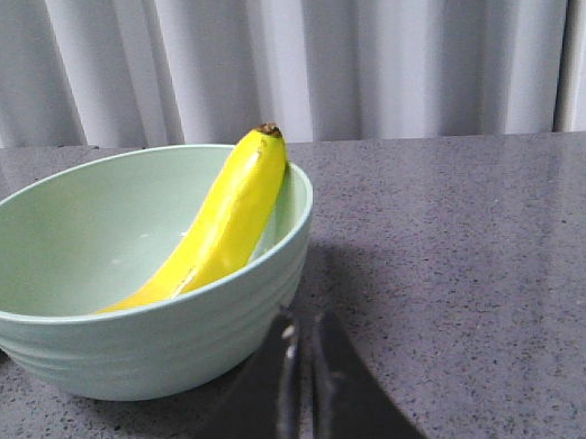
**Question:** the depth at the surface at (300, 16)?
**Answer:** 0.593 m

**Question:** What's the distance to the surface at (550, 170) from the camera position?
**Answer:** 0.521 m

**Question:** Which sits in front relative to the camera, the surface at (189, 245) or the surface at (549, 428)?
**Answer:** The surface at (549, 428)

